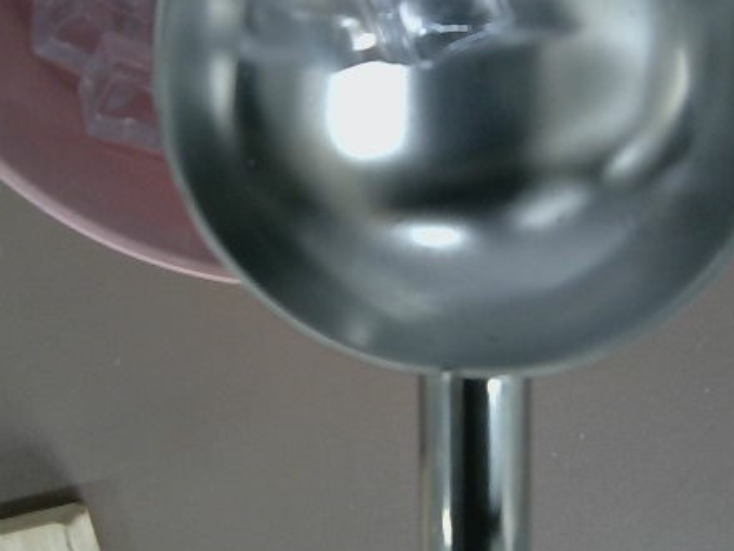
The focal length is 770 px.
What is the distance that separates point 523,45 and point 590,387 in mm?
170

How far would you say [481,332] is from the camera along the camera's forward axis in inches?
4.42

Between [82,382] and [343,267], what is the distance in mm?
190

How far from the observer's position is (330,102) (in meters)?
0.123

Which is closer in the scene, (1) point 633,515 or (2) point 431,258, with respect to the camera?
(2) point 431,258

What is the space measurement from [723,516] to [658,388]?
52 mm

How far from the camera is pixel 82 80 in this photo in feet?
0.640

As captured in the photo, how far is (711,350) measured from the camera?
260mm

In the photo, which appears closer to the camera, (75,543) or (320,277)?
(320,277)

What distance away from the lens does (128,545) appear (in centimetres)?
28.5

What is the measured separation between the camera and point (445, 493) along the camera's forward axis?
4.36 inches

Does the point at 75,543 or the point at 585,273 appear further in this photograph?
the point at 75,543

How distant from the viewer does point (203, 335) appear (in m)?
0.271

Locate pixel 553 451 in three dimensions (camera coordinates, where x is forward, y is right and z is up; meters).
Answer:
(0.269, 0.065, -0.061)

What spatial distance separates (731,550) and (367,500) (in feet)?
0.423

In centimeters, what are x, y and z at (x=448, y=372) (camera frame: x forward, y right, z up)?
(11.1, 1.2, -1.4)

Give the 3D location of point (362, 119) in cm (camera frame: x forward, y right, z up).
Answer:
(12.3, -0.1, 2.5)

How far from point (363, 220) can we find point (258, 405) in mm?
167

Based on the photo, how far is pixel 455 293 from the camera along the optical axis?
115mm

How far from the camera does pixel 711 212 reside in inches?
4.47

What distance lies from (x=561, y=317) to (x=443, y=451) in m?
0.026
